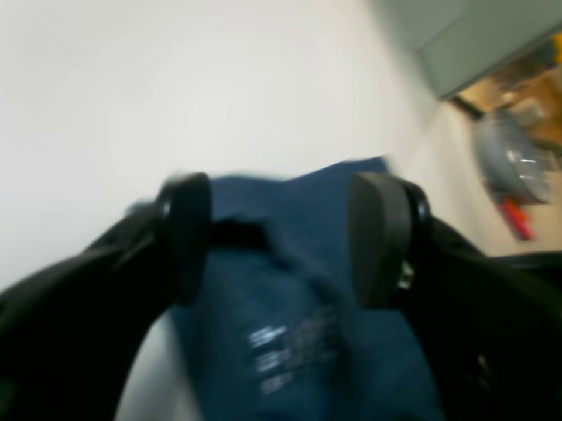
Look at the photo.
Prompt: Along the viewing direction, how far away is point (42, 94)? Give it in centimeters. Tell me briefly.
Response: Approximately 18.8 centimetres.

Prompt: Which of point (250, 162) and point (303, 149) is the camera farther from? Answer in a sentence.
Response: Point (303, 149) lies farther out.

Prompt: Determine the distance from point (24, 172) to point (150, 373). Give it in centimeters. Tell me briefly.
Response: About 12.6 centimetres apart.

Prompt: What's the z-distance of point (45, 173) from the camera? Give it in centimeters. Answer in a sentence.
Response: I'd say 17.4 centimetres.

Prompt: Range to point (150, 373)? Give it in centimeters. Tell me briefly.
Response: About 16.7 centimetres.

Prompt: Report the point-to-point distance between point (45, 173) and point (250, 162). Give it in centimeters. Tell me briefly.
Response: Roughly 13.3 centimetres in a straight line.

